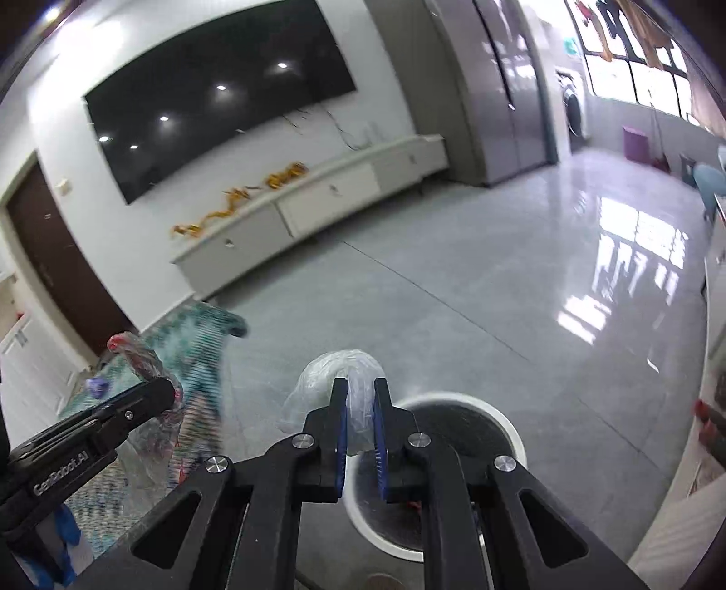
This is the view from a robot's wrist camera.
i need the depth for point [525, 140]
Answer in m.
1.46 m.
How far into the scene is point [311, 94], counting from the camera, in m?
1.28 m.
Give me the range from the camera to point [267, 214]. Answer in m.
1.34 m.
